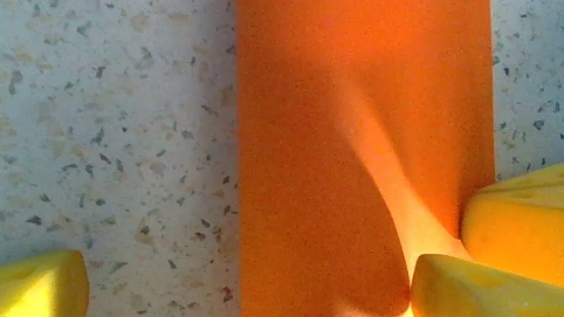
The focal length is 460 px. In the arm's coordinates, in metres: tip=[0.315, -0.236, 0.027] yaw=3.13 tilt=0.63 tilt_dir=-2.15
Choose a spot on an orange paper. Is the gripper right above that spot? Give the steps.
Orange paper: at (365, 32)
Going straight down, the gripper lands at: (230, 262)
Offset right in the picture ≈ 0.028 m
Offset up in the picture ≈ 0.052 m
Picture right, in the arm's axes = (cos(yaw), sin(yaw)) = (cos(3.13), sin(3.13)) = (-1.000, 0.012)
Picture up, in the arm's axes = (-sin(yaw), cos(yaw)) = (-0.012, -1.000)
Move = offset right × picture right + offset up × picture up = 0.028 × (-1.000, 0.012) + 0.052 × (-0.012, -1.000) = (-0.029, -0.052) m
New position = tip + move = (0.315, -0.236) + (-0.029, -0.052) = (0.286, -0.288) m
Length of the move = √((-0.029)² + (-0.052)²) = 0.060 m
Lined up (within 0.02 m)? 0.060 ≥ 0.02, so no
